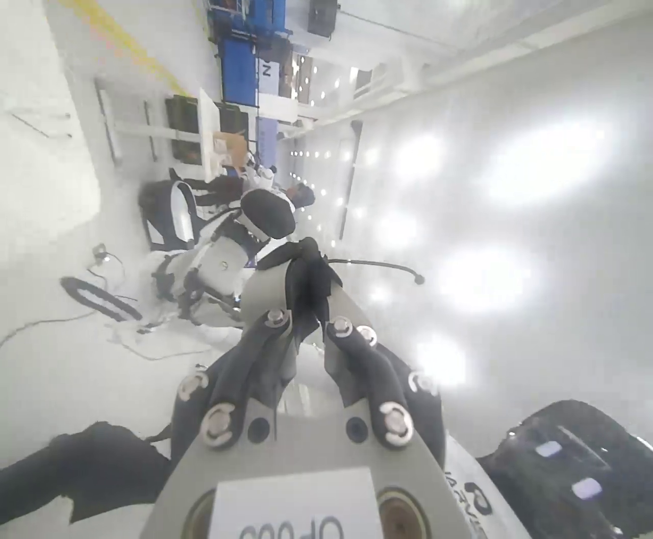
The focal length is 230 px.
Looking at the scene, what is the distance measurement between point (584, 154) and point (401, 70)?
3.80m

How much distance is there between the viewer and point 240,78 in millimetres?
4989

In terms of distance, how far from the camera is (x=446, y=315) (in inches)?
170.99

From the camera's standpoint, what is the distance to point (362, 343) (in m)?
0.09

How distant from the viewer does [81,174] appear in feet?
1.26

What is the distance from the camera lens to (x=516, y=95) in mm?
3644

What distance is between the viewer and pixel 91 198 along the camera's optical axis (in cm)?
40.5

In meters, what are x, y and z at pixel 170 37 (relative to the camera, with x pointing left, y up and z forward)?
(1.596, 2.554, 2.519)

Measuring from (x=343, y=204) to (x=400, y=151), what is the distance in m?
1.97

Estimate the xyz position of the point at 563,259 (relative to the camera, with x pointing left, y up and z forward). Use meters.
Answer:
(-3.485, 0.115, 3.180)

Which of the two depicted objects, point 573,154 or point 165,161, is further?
point 573,154

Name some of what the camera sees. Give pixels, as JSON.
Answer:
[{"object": "zip tie", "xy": [376, 264]}]

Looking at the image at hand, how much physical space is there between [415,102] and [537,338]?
5040mm

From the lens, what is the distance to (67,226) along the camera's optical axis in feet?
1.15

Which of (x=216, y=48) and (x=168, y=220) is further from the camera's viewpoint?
(x=216, y=48)

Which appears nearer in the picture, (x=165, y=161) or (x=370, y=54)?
(x=165, y=161)

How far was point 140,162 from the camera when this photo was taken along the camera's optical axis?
1912mm

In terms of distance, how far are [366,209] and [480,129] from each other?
2.63 meters
